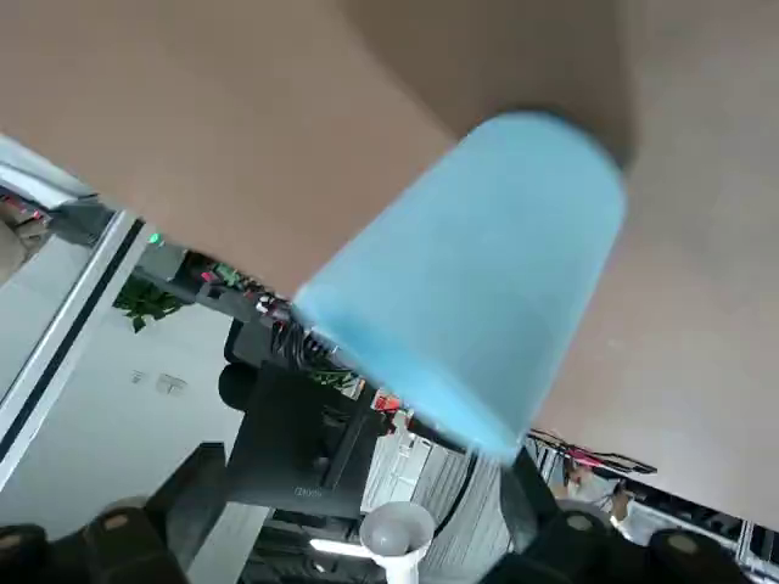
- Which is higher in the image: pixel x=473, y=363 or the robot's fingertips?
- Pixel x=473, y=363 is higher in the image.
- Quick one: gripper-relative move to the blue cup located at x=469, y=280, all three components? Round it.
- About 0.03 m right, 0.06 m up and 0.04 m back.
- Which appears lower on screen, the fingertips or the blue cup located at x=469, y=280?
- In the picture, the fingertips appear lower than the blue cup located at x=469, y=280.
